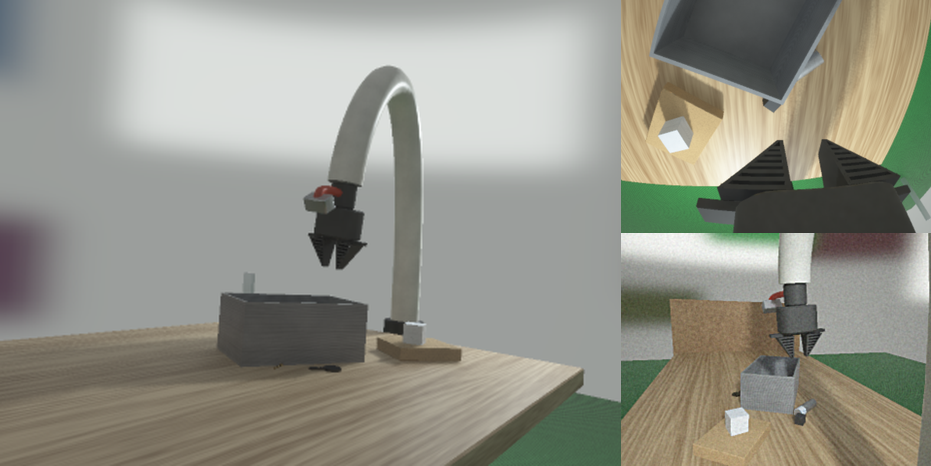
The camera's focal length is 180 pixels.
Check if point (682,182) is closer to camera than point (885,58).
No.

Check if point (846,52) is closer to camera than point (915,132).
Yes.

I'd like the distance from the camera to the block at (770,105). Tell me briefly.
Roughly 23.9 cm.

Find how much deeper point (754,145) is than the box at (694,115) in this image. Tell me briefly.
7.0 cm.

